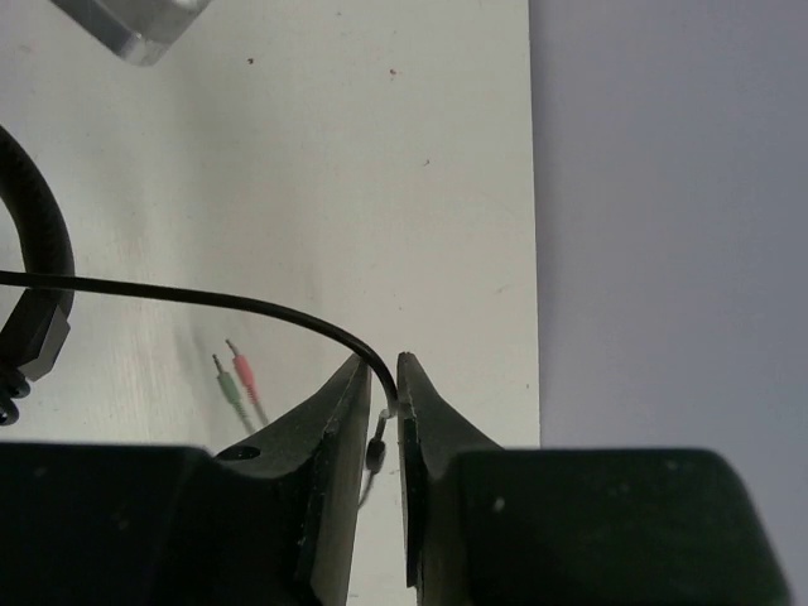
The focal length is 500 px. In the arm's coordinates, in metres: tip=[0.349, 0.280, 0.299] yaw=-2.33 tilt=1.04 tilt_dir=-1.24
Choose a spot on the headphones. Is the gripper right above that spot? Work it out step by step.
Headphones: pixel (34, 331)
Spot straight below the gripper: (165, 324)
Gap right in the picture ~ -0.083 m
Gap up in the picture ~ 0.008 m
Picture right, in the arm's axes = (cos(yaw), sin(yaw)) = (cos(-2.33), sin(-2.33)) = (-0.688, -0.725)
Picture up, in the arm's axes = (-sin(yaw), cos(yaw)) = (0.725, -0.688)
Move = gap right * picture right + gap up * picture up = -0.083 * (-0.688, -0.725) + 0.008 * (0.725, -0.688) = (0.063, 0.055) m
Target = tip + move = (0.349, 0.280) + (0.063, 0.055) = (0.412, 0.335) m
Distance to move = sqrt(0.063**2 + 0.055**2) = 0.084 m
Lined up (within 0.02 m)? 0.084 >= 0.02, so no
